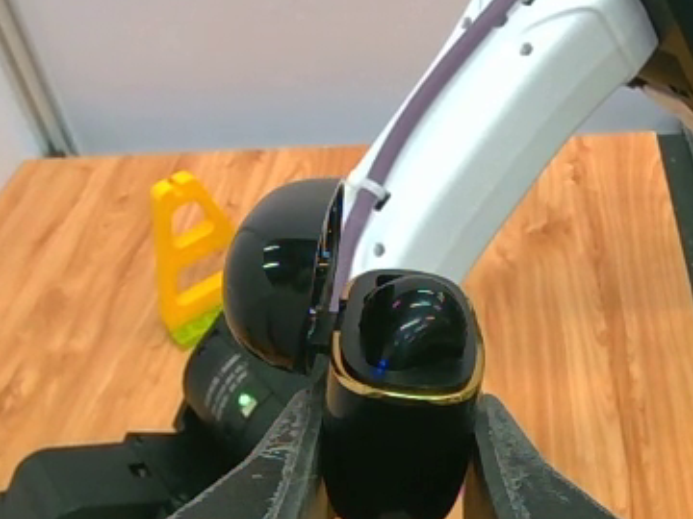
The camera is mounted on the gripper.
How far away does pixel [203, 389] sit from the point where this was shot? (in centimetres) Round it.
About 35 centimetres

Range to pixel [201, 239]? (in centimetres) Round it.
About 68 centimetres

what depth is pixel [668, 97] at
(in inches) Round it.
About 16 inches

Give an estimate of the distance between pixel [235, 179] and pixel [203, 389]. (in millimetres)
About 560 millimetres

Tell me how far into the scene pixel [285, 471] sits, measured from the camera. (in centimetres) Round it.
About 10 centimetres

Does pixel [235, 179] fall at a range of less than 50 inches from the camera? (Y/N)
Y

